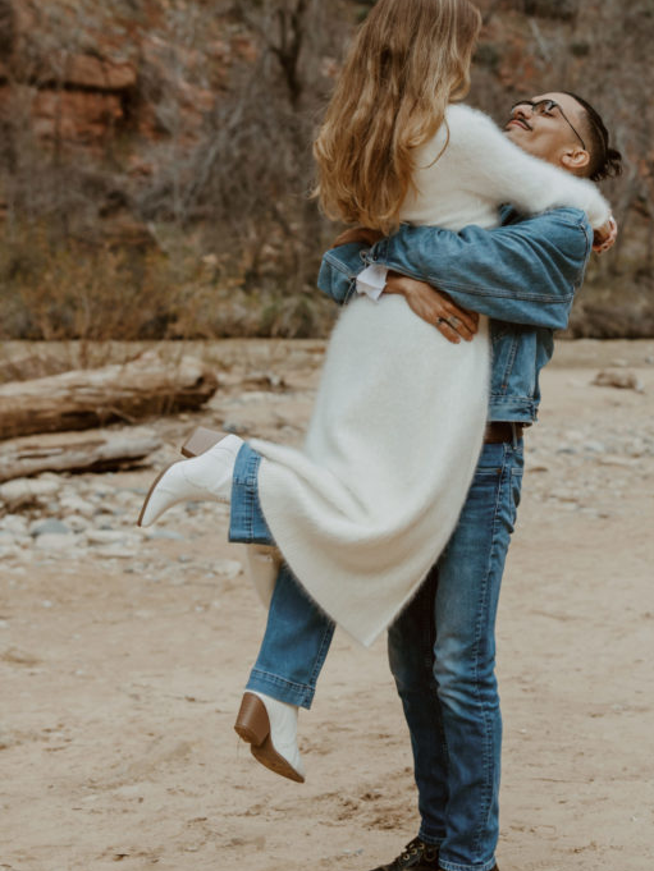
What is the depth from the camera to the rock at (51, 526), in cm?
610.9
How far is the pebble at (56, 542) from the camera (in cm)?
591.8
